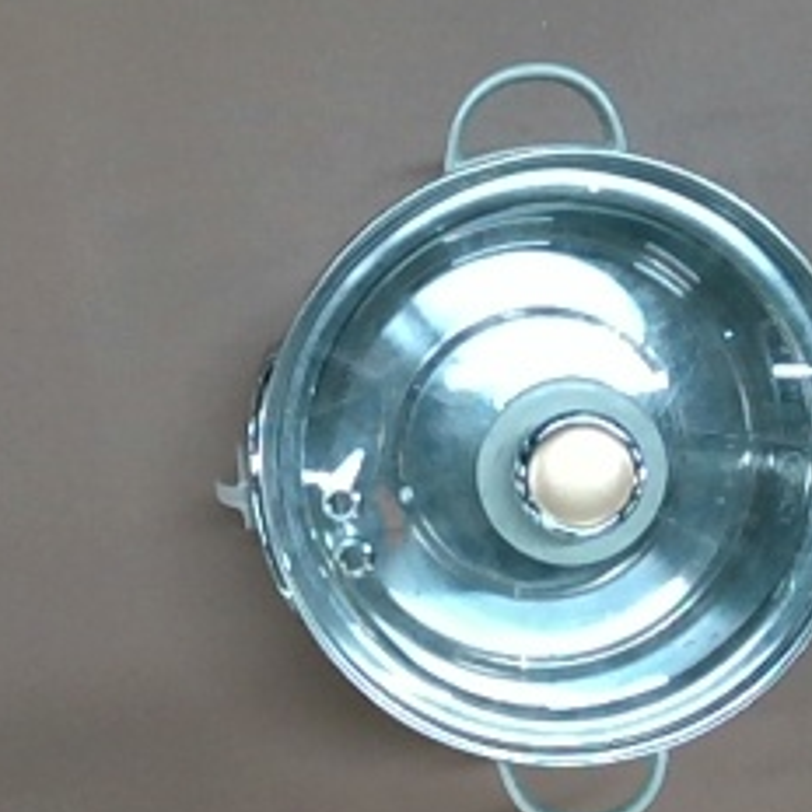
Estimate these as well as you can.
Width of the steel pot please. Give it in cm. 23.9
